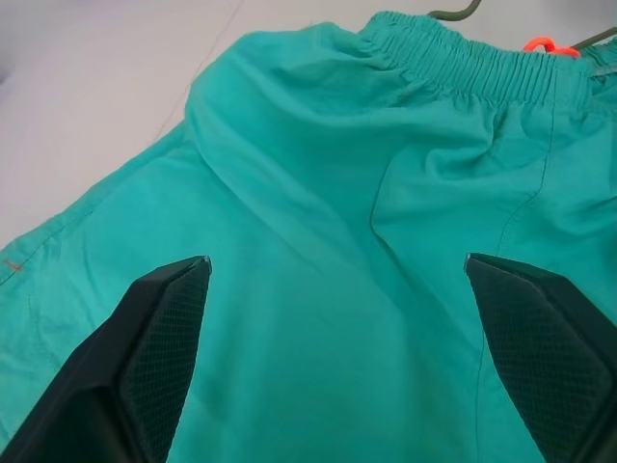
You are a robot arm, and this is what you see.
Prompt: Measure how far the spot at pixel (x=60, y=235) and the spot at pixel (x=503, y=162) are from each other.
A. 48 centimetres
B. 24 centimetres
Response: B. 24 centimetres

Prompt: Need the closer of the spot at pixel (x=595, y=424) and the spot at pixel (x=471, y=117) to the camera.
A. the spot at pixel (x=471, y=117)
B. the spot at pixel (x=595, y=424)
Response: B. the spot at pixel (x=595, y=424)

Prompt: Checking: how far is the spot at pixel (x=60, y=235) from my camera right now?
A. 11 centimetres
B. 22 centimetres
C. 15 centimetres
D. 32 centimetres
Response: B. 22 centimetres

